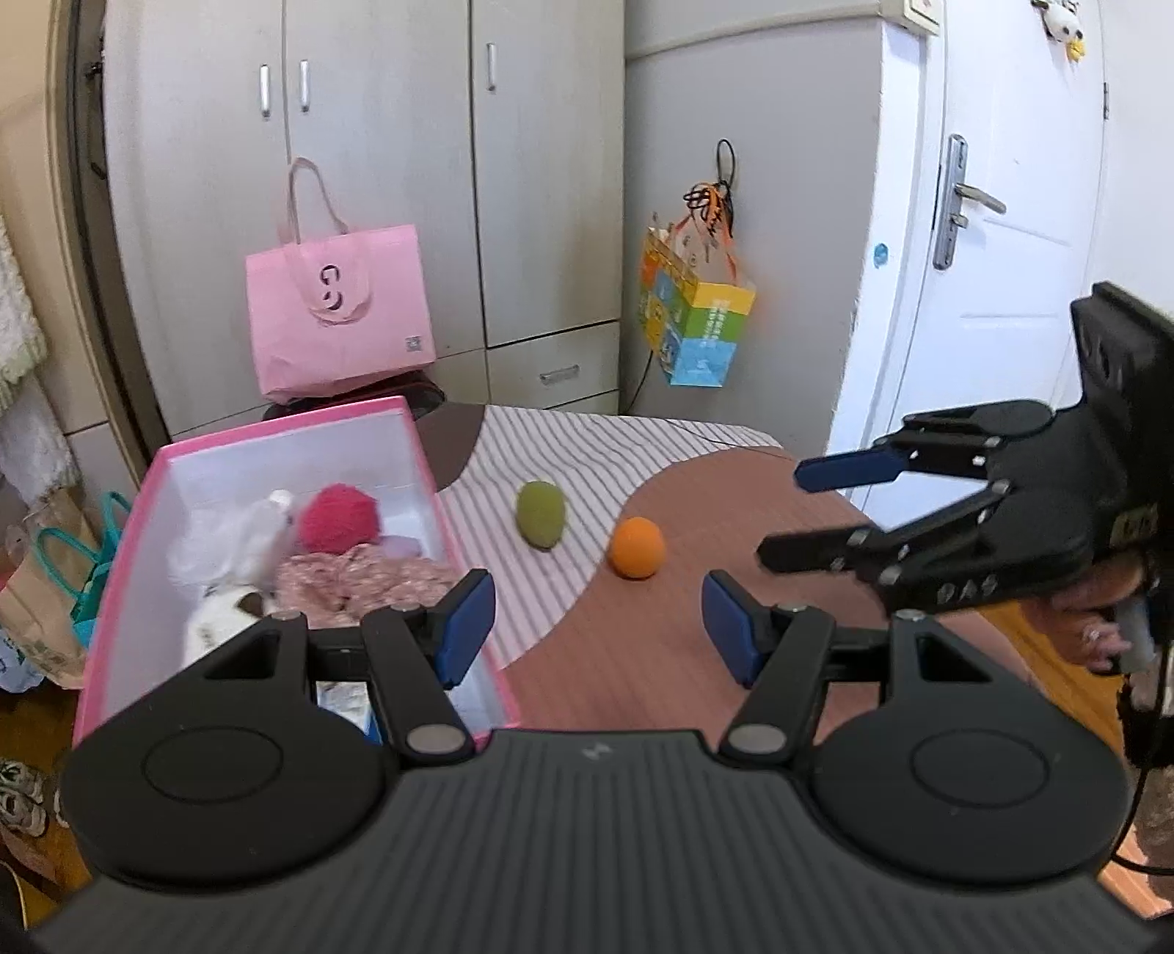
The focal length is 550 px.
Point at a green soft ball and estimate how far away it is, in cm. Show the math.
Pixel: (541, 514)
Opposite edges: (536, 549), (546, 481)
Apparent size = √((546 - 536)² + (549 - 481)²) = 69 px
True size ≈ 5.3 cm
Distance from the camera = focal length · true size / apparent size = 550 · 5.3 / 69 = 42.2 cm
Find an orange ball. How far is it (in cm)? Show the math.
Pixel: (636, 549)
Opposite edges: (636, 516), (636, 580)
Apparent size = 580 - 516 = 64 px
True size ≈ 4.6 cm
Distance from the camera = focal length · true size / apparent size = 550 · 4.6 / 64 = 39.5 cm
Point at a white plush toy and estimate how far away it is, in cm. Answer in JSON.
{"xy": [219, 621], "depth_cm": 24.6}
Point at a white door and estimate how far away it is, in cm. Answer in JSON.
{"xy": [1012, 257], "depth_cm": 75.9}
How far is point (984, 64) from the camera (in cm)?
53.0
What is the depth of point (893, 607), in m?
0.160
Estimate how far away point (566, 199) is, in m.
1.070
